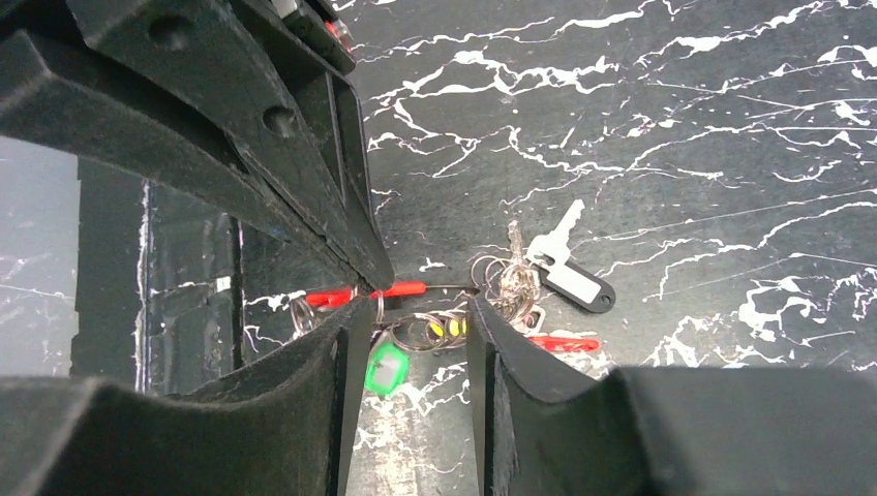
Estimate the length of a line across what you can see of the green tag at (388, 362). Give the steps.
Actual size: about 3.1 cm
Opposite edges: (379, 395), (393, 345)
Apparent size = sqrt((393 - 379)^2 + (395 - 345)^2) = 52 px
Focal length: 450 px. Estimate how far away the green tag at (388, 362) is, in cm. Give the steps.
Distance from the camera = focal length * actual size / apparent size = 450 * 3.1 / 52 = 26.8 cm
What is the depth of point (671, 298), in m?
0.270
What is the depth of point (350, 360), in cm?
11.1
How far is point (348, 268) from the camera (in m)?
0.158
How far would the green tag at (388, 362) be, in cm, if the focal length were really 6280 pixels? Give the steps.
Distance from the camera = focal length * actual size / apparent size = 6280 * 3.1 / 52 = 374.4 cm
